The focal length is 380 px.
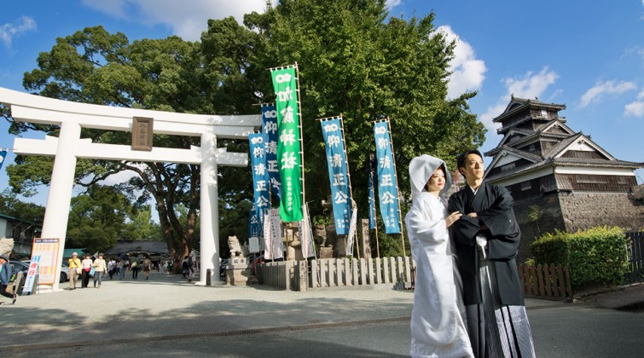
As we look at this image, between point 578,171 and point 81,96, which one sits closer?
point 81,96

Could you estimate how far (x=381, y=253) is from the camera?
17828 millimetres

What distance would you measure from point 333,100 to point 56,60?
18.8 metres

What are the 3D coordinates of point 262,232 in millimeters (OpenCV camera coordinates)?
(-2357, 2104, 15102)

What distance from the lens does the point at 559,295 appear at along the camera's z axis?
8242mm

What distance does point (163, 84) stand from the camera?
20.5 metres

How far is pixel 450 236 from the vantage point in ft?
11.2

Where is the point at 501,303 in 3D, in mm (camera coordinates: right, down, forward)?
(1452, 1001, 3086)

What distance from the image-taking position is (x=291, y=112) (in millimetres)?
12680

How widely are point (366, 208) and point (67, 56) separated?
20.4 m

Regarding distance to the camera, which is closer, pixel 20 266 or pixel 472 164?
pixel 472 164

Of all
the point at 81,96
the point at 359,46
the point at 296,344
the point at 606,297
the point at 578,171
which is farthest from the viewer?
the point at 578,171

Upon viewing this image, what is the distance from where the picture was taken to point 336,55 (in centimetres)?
1473

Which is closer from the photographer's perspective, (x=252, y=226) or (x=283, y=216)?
(x=283, y=216)

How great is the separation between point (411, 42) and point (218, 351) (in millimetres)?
14335

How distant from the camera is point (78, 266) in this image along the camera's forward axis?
1534cm

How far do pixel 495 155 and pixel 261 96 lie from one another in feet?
73.9

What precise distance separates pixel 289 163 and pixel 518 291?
9.63 metres

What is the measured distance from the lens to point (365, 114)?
14672mm

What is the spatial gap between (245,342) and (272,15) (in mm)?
19906

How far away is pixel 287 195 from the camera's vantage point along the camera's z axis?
11.9 meters

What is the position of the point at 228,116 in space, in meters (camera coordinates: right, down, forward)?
(-4.19, -2.80, 17.08)

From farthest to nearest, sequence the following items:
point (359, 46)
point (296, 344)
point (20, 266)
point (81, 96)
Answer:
point (81, 96) → point (20, 266) → point (359, 46) → point (296, 344)
